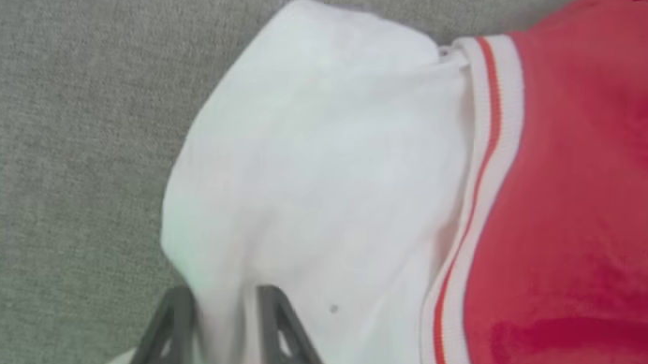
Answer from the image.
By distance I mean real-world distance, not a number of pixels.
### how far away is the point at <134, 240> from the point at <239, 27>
Just about 8.4cm.

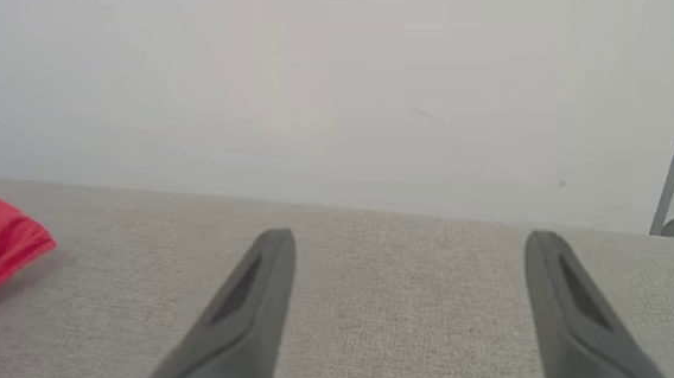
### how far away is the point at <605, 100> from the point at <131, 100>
Just about 44.9cm.

